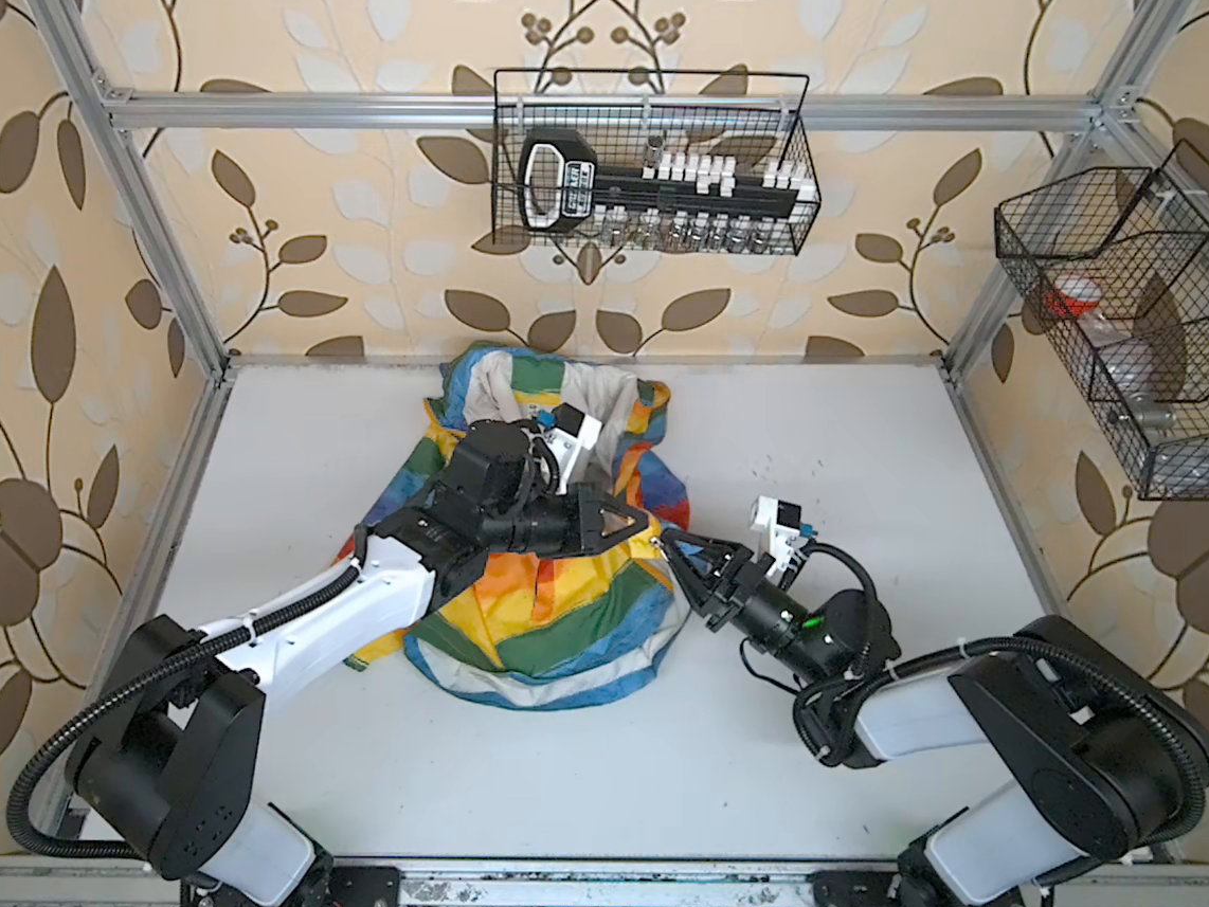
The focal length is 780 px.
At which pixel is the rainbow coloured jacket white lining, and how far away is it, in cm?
(598, 628), 91.8 cm
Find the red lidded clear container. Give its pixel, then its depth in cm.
(1077, 295), 81.7 cm
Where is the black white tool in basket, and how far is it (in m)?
(561, 181), 0.844 m
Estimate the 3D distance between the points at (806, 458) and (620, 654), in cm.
41.3
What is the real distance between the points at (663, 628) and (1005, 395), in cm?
69.0
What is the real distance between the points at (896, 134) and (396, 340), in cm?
75.5
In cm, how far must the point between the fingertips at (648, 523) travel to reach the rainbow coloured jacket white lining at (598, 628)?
19.8
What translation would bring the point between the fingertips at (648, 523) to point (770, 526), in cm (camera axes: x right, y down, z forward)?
12.4, 0.4, 0.8
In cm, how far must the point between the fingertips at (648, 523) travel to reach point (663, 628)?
17.8
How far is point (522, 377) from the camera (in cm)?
107.7
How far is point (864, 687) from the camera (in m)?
0.65
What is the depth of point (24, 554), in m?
0.83
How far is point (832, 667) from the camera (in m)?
0.67
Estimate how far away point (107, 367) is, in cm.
98.8
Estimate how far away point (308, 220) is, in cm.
107.5
